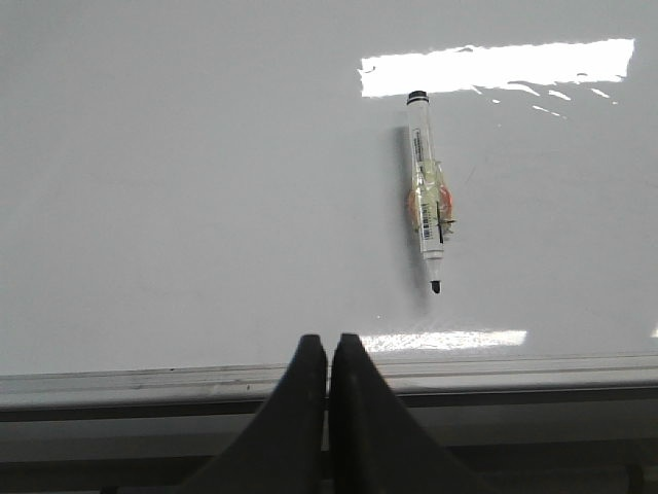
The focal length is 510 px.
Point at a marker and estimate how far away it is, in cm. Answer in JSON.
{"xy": [428, 187], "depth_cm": 32.9}
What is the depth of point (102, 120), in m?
0.364
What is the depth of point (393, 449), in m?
0.071
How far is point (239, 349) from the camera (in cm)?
32.1
